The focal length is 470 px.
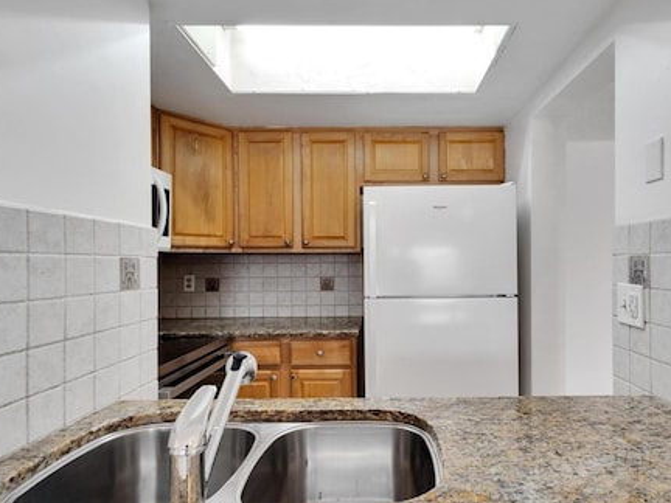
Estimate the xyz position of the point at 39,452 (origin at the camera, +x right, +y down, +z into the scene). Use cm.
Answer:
(-53, 37, 91)

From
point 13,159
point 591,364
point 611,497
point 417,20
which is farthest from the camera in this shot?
point 591,364

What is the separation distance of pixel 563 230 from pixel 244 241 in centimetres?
180

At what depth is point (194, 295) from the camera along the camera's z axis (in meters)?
3.19

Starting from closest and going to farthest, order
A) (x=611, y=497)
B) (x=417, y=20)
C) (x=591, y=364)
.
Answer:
(x=611, y=497) → (x=417, y=20) → (x=591, y=364)

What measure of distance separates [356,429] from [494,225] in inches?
57.4

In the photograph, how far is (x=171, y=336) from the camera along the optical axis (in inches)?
102

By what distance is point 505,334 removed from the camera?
7.14ft

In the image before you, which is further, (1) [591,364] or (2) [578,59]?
(1) [591,364]

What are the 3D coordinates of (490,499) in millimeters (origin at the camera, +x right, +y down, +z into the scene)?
(218, 349, 618)

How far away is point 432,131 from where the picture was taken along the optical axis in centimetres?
281

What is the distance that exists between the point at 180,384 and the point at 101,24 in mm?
1192

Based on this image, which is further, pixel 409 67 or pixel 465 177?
pixel 465 177

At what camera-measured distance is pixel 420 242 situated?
7.41 ft

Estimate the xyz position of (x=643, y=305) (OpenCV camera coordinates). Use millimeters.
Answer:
(837, 144, 1165)

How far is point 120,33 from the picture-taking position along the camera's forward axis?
1.38 meters

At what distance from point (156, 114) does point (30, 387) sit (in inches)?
74.2

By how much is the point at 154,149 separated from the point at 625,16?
2.16 meters

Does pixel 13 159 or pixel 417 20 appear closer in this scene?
pixel 13 159

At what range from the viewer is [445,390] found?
7.14 ft

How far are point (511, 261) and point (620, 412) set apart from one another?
4.21 feet

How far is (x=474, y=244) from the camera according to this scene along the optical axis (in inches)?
87.7

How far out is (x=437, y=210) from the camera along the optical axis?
2.25 m
